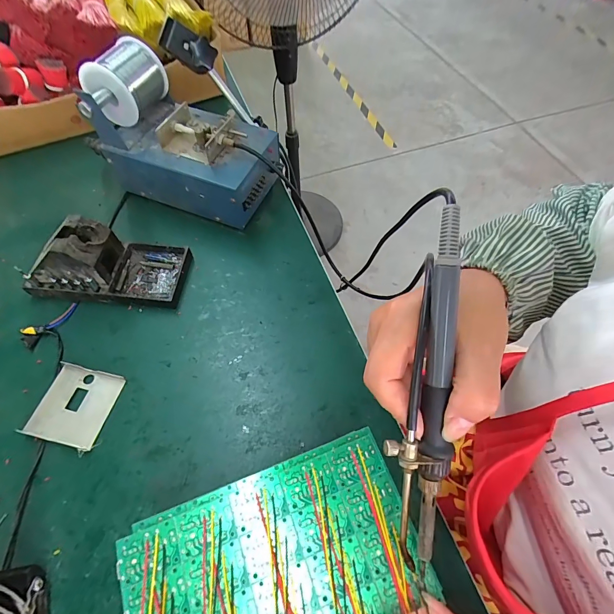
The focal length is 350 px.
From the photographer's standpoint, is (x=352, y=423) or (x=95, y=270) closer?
(x=352, y=423)

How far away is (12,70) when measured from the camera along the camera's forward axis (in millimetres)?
479

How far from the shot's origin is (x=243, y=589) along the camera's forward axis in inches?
8.18

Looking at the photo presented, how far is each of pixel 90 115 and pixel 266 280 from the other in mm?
267

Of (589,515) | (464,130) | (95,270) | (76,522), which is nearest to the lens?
(589,515)

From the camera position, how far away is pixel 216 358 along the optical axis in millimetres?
354

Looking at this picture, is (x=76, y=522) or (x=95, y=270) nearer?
(x=76, y=522)

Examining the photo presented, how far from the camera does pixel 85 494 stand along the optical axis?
29.4 centimetres

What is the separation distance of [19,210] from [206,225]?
252 millimetres

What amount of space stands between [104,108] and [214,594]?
1.656 feet

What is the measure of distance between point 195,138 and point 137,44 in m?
0.132

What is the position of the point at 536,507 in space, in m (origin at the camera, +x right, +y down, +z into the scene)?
(0.150, 0.131, 0.227)

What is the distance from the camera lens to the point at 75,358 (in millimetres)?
355

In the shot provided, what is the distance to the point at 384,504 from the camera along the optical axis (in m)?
0.232

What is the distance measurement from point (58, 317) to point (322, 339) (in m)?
0.287

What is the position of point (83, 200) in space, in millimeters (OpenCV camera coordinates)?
(-307, -146, 475)

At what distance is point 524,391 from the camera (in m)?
0.228

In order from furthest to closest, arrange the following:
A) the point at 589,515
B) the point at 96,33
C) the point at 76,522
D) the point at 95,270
the point at 96,33
the point at 95,270
the point at 76,522
the point at 589,515

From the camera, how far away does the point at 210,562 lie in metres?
0.213

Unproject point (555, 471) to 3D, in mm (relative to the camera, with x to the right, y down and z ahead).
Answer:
(150, 99, 208)

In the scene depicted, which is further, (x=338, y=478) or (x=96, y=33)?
(x=96, y=33)

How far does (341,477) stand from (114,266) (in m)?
0.326

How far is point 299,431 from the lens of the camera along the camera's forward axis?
32.1 centimetres
